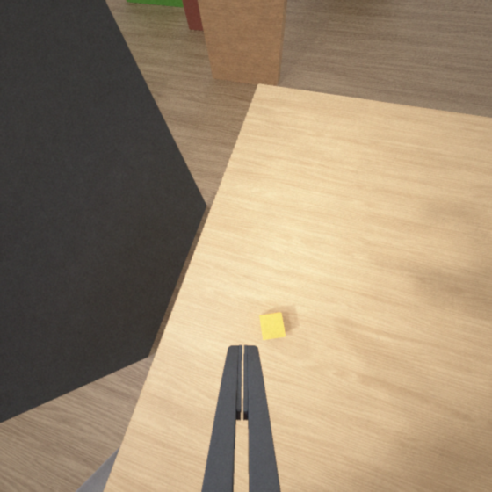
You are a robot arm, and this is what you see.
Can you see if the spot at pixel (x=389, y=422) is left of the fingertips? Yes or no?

No

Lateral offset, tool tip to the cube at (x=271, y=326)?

40 mm right to line up with the cube at (x=271, y=326).

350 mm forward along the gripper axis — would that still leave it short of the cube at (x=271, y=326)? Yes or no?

No

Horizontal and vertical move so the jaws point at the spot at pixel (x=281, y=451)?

You'd go 51 mm right and 269 mm down.

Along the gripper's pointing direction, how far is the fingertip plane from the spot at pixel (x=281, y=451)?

94 mm or so.

